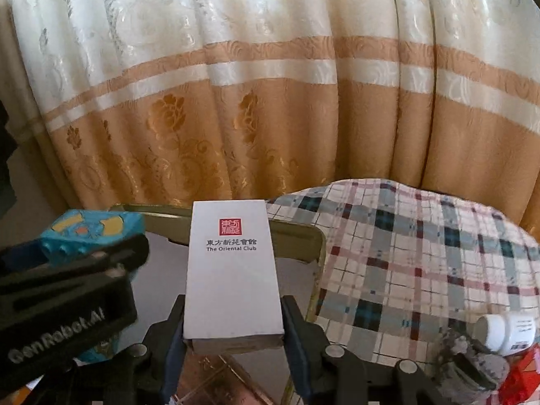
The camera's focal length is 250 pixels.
Q1. Before the grasp: does the cardboard box at pixel (x=231, y=293) fit within a 8.6 cm grip aperture?
A. Yes B. No
A1. A. Yes

Q2. From this vantage point, how far off is the cardboard box at pixel (x=231, y=293)?
A. 21.4 cm B. 10.2 cm
A2. B. 10.2 cm

